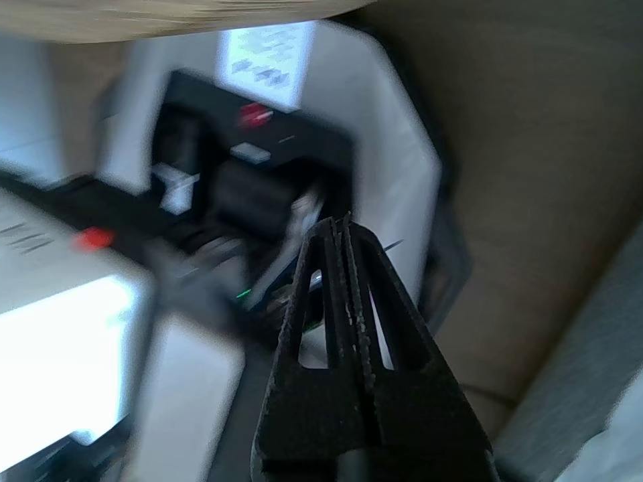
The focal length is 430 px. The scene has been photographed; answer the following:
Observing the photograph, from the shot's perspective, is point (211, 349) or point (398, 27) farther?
point (398, 27)

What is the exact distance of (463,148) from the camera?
0.675 metres

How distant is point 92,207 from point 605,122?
2.035 ft

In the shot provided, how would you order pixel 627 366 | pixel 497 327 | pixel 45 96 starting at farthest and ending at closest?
pixel 45 96
pixel 497 327
pixel 627 366

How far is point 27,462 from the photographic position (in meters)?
0.289

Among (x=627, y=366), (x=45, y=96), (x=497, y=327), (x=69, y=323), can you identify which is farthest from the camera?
(x=45, y=96)

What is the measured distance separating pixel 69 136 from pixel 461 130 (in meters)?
0.951

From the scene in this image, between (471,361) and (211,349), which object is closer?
(211,349)

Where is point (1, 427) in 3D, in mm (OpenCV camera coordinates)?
(-185, 108, 236)

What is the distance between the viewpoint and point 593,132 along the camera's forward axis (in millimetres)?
595

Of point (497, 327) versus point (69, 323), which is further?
point (497, 327)

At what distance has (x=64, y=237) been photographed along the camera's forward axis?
0.290 meters

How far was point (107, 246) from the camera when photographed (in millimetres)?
298

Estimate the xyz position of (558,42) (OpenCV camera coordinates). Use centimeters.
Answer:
(30.1, -25.3, 57.0)

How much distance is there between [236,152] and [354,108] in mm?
181

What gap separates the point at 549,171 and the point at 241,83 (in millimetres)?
447

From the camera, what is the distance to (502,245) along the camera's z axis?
2.302ft

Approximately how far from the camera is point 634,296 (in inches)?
19.49

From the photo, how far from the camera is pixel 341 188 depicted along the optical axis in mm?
573

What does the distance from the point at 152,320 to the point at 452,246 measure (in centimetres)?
38.8

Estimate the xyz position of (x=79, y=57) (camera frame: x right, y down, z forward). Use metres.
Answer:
(-0.550, -0.416, 0.945)

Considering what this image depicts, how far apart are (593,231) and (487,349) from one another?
261 mm

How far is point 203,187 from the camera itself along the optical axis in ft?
2.256
